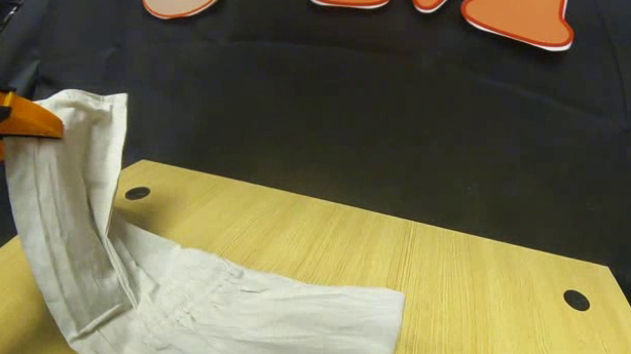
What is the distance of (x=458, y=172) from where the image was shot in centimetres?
48.0

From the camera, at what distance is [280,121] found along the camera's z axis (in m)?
0.539

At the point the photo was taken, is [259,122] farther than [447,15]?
Yes

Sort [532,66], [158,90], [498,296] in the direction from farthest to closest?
[158,90] > [498,296] > [532,66]

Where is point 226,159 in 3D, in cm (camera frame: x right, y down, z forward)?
(-17.3, -4.2, 62.9)

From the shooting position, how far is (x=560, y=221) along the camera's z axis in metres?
0.453

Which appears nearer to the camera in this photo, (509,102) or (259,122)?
(509,102)

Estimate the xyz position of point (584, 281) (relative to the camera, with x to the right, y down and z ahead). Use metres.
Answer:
(0.492, 0.204, 0.432)

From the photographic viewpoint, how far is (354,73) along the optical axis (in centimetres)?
44.7

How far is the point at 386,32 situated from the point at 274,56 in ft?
0.558

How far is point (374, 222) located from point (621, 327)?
19.90 inches

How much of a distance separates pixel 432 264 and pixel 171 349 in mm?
390

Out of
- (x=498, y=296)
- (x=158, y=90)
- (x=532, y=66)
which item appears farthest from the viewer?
(x=158, y=90)

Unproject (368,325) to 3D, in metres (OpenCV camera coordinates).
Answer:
(0.056, 0.191, 0.337)

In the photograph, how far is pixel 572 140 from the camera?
369 millimetres

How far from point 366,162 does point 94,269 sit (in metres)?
0.430

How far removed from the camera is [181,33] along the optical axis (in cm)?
49.3

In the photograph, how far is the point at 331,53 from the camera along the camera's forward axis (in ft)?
1.450

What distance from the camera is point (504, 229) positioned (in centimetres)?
51.2

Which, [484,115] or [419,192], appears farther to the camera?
[419,192]

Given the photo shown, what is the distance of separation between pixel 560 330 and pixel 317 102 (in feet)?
1.756

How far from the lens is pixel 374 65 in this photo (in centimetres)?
42.9

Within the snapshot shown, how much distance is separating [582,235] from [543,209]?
0.374 ft
